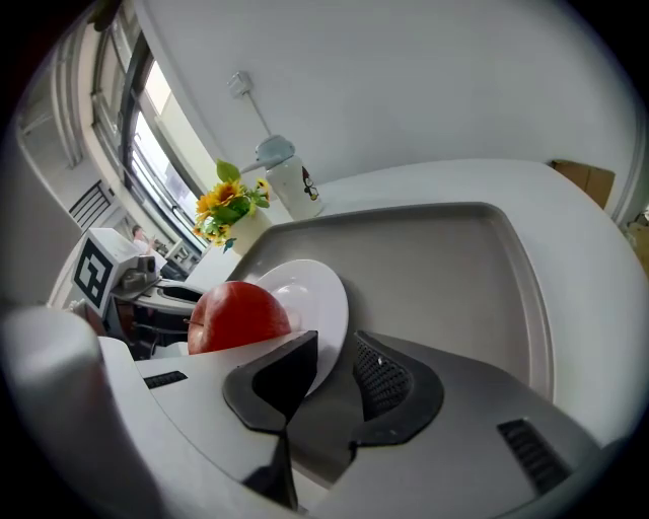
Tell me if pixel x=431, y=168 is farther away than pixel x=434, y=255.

yes

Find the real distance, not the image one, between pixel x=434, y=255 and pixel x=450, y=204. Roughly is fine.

0.07 meters

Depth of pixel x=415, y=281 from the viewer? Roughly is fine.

0.12 meters

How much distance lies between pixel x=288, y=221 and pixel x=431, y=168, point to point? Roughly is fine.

0.37 meters

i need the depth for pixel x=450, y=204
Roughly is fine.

0.15 meters

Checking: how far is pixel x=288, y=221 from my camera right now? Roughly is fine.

0.38 meters

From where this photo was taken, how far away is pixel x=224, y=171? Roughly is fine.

0.29 meters

